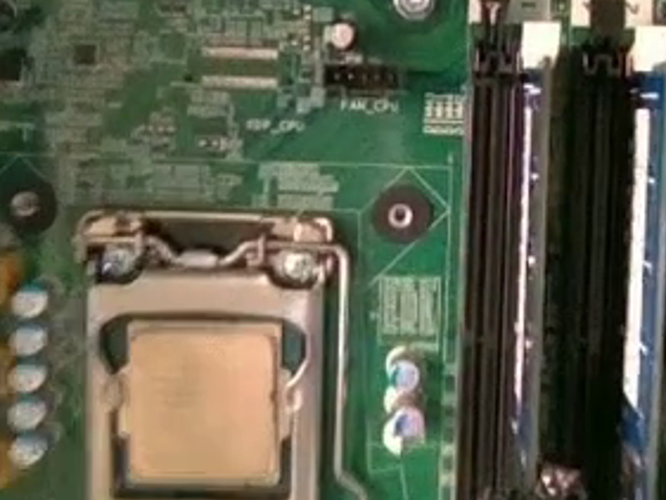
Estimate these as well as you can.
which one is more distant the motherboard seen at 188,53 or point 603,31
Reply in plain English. The motherboard seen at 188,53 sits farther back.
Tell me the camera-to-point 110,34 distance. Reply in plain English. Somewhere near 19.2 cm.
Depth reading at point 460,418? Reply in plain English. Point 460,418 sits about 19.1 cm away.
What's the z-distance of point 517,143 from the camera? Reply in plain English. I'd estimate 18.0 cm.
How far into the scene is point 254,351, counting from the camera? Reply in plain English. Roughly 19.3 cm from the viewpoint.
